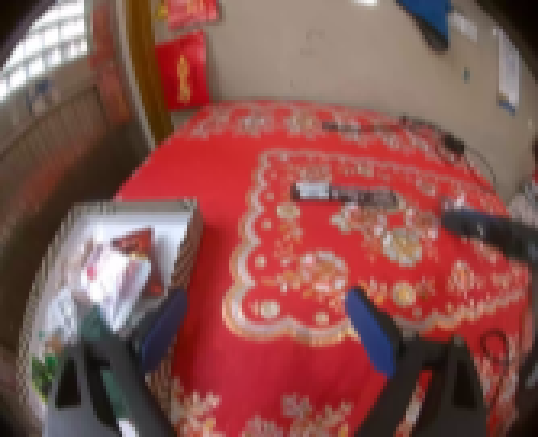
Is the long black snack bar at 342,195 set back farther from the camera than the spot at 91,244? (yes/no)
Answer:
yes
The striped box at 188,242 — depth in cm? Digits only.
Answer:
17.7
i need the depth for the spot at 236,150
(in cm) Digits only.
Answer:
32.3
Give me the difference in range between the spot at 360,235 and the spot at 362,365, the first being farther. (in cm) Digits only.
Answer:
8.1
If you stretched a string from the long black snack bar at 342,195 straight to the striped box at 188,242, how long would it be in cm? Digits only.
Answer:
18.2
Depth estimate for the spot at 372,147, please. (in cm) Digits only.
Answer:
33.5
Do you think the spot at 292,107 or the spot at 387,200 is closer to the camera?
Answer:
spot at 387,200
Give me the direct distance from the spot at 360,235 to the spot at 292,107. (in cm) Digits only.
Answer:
42.3
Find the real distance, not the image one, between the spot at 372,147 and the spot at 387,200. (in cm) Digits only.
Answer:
16.3
